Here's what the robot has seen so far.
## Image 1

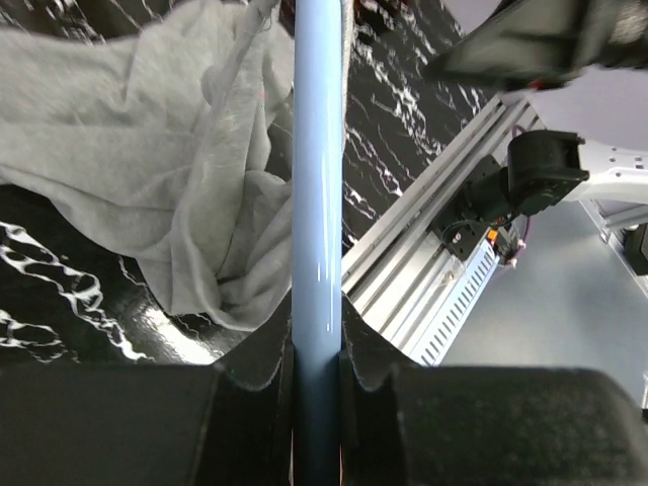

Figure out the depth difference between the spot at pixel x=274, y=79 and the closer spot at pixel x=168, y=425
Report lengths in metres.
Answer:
0.37
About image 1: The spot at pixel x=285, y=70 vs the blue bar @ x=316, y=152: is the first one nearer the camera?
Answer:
No
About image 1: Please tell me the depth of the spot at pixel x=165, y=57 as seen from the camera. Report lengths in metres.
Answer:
0.35
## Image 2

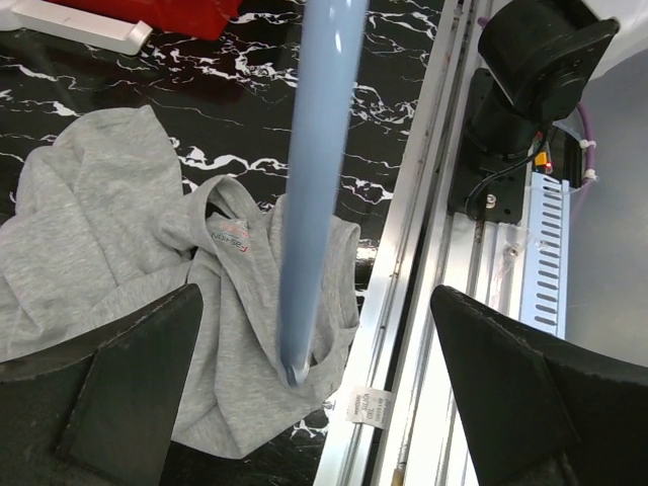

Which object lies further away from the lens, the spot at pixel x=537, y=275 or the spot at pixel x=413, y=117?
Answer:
spot at pixel x=413, y=117
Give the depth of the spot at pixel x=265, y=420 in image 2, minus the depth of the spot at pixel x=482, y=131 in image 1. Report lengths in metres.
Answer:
-0.37
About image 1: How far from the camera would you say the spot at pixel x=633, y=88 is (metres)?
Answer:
0.63
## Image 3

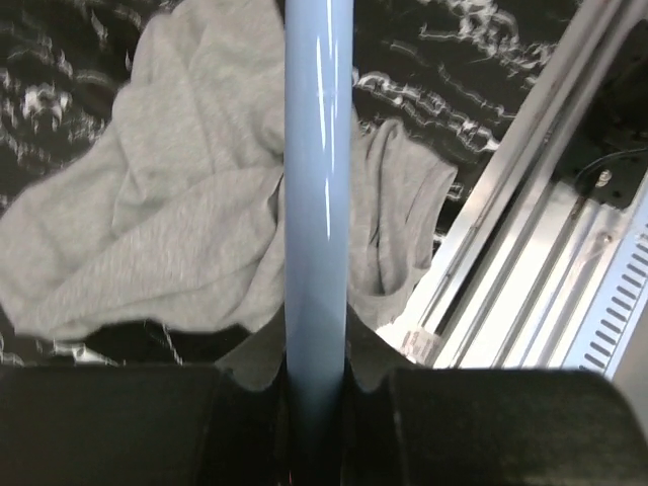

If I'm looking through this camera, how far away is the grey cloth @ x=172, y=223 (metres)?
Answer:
0.31
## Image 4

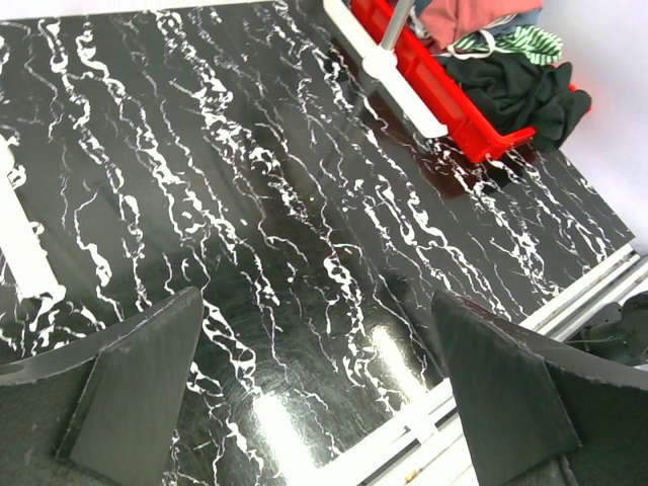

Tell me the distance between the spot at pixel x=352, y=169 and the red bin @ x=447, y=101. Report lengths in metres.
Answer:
0.21
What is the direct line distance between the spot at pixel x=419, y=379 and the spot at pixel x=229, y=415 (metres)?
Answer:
0.22
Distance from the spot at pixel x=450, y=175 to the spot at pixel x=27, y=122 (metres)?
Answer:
0.60
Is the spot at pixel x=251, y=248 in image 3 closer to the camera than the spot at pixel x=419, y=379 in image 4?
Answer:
Yes
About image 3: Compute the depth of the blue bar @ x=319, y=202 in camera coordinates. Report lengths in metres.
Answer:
0.07
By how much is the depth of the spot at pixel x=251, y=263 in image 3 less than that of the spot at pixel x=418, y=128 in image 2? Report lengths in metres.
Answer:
0.12
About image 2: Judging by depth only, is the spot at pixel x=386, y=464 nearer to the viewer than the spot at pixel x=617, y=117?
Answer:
Yes
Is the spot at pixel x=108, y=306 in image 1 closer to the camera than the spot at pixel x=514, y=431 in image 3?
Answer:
No
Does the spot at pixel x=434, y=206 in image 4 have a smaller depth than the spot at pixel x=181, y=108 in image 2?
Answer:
No
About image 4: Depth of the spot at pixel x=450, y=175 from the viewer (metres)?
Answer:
0.65
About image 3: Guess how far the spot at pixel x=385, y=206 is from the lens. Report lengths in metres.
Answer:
0.32
